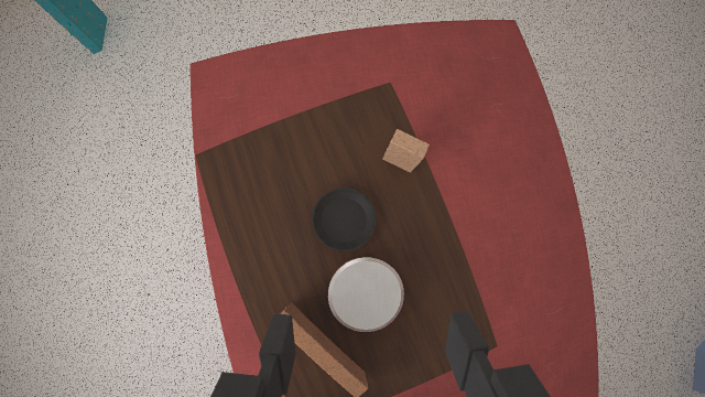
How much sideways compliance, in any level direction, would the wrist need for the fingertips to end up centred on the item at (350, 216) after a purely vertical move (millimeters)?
77 mm

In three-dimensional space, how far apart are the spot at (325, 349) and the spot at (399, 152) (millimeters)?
227 mm

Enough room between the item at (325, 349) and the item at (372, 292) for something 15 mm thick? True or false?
True

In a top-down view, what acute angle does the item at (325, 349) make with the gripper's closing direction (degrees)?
45°

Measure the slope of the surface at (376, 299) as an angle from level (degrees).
0°

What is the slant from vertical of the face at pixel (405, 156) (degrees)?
1°

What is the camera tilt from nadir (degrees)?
9°

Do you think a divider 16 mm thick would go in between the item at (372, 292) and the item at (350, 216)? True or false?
False

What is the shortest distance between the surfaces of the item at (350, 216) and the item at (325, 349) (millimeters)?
80 mm

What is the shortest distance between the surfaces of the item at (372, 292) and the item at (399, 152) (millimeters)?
114 mm

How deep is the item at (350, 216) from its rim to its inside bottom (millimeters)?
9 mm

